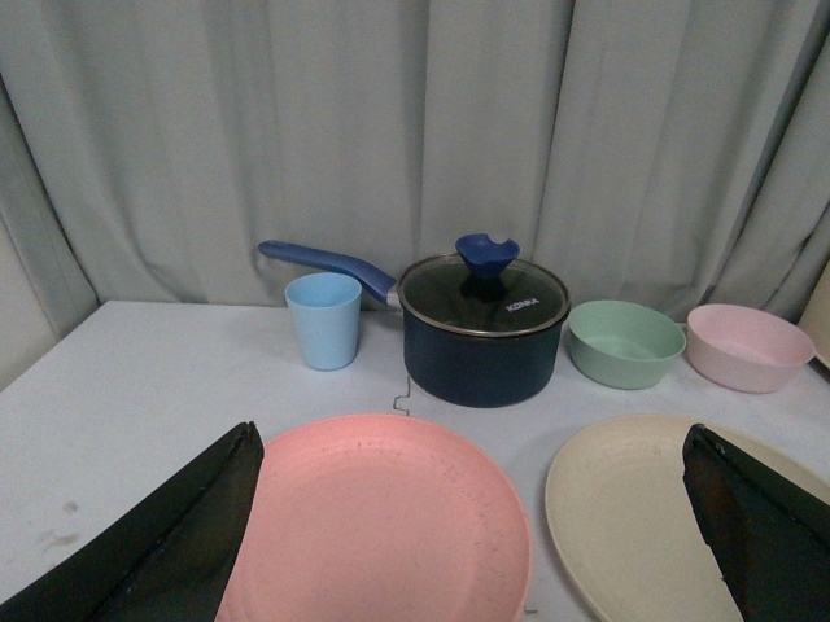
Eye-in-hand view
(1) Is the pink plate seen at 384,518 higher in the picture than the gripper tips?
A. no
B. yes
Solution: A
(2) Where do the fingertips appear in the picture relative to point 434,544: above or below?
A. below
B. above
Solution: B
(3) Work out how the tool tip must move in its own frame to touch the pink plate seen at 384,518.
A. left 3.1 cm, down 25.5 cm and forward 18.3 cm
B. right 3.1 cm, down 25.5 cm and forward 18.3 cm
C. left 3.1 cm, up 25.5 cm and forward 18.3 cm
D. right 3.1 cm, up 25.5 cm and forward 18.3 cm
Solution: A
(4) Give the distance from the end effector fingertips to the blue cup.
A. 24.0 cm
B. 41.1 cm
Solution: B
